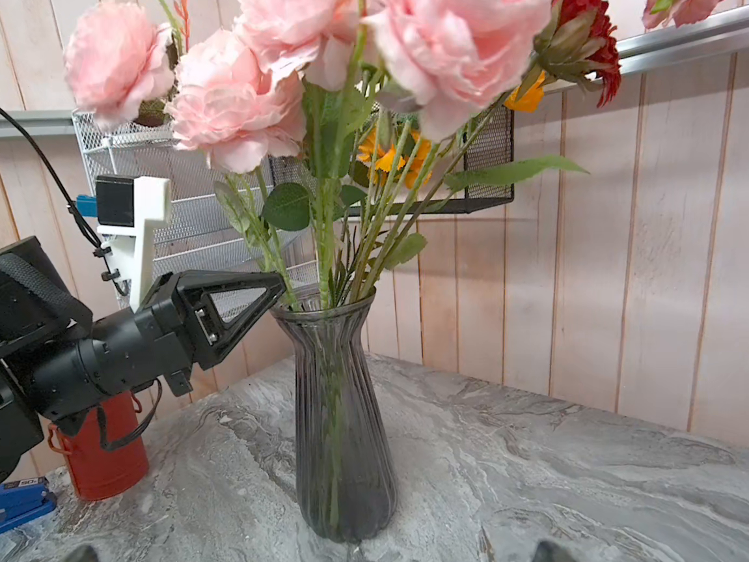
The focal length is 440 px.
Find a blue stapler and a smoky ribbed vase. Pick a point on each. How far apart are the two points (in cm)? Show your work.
Blue stapler: pixel (20, 501), depth ≈ 51.0 cm
Smoky ribbed vase: pixel (345, 479), depth ≈ 39.3 cm
Offset in the image plane ≈ 37.8 cm
Depth offset = 51.0 − 39.3 = 11.7 cm
Straight-line distance = √(offset in the image plane² + depth offset²) = √(37.8² + 11.7²) = 39.6 cm
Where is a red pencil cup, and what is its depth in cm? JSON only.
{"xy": [107, 474], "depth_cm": 53.0}
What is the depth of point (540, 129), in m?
0.54
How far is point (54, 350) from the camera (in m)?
0.31
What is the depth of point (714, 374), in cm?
46.7
